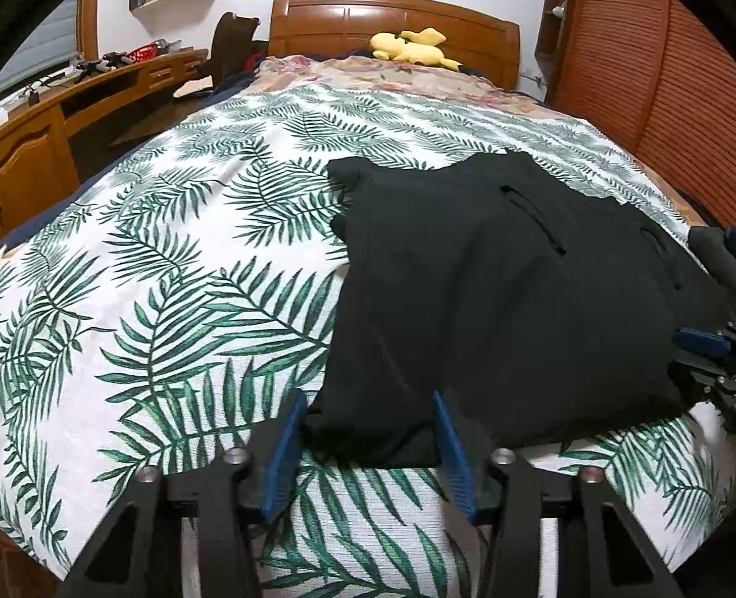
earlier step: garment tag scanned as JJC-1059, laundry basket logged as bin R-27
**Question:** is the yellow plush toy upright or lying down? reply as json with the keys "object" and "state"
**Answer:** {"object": "yellow plush toy", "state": "lying down"}

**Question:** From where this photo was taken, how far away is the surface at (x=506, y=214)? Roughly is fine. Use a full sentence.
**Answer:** Seen from the camera, the surface at (x=506, y=214) lies at a depth of 0.18 m.

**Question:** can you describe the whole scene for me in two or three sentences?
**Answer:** this is a bedroom, with a piece of dark clothing spread out on a bed that has a green and white leaf-patterned cover. a wooden headboard with a yellow soft toy is at the far end, with a cluttered wooden desk on the left and reddish-brown slatted doors on the right. gripper fingers with blue pads reach in from the bottom and right edges.

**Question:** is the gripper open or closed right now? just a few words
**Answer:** it's open

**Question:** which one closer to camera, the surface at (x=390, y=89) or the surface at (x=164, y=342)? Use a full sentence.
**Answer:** Of the surface at (x=390, y=89) and the surface at (x=164, y=342), nearest the camera position is the surface at (x=164, y=342).

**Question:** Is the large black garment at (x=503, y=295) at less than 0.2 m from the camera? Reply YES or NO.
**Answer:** YES

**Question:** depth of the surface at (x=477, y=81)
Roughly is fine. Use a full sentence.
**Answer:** From the viewpoint of this photo, the surface at (x=477, y=81) is 1.21 m away.

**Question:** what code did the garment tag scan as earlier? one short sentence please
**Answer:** the garment tag scanned as JJC-1059.

